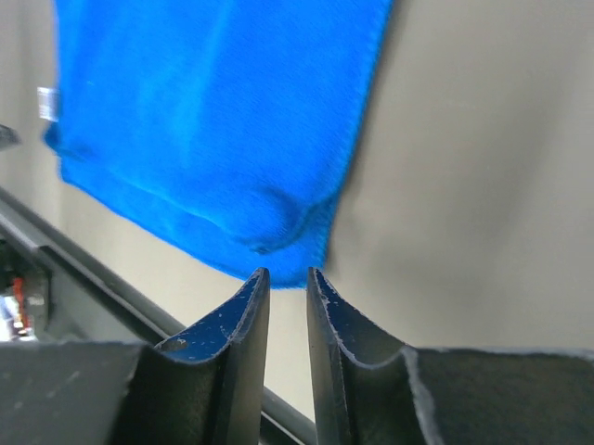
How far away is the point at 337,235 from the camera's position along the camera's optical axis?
0.180 m

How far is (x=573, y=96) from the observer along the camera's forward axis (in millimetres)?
120

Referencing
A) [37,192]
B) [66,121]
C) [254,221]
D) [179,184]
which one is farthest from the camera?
[37,192]

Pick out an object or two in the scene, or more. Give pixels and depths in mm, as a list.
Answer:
- little rumpled [278, 219]: 178 mm

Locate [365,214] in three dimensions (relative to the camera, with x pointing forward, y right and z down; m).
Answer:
(0.169, 0.032, -0.005)

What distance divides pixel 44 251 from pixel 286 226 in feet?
1.118

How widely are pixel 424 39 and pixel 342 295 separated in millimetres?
119

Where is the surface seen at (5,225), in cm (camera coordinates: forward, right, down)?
(42.9, -34.8, 0.0)

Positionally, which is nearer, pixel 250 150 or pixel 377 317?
pixel 377 317

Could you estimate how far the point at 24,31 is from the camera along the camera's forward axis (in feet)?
1.122

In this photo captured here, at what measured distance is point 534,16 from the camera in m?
0.122

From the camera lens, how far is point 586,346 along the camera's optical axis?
128mm

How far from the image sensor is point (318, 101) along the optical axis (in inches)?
6.60

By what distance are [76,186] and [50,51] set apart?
12.1 centimetres

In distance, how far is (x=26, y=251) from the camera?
15.91 inches

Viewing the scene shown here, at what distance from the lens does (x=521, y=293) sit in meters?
0.137

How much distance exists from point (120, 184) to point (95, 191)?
42 mm

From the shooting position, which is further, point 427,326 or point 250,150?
point 250,150
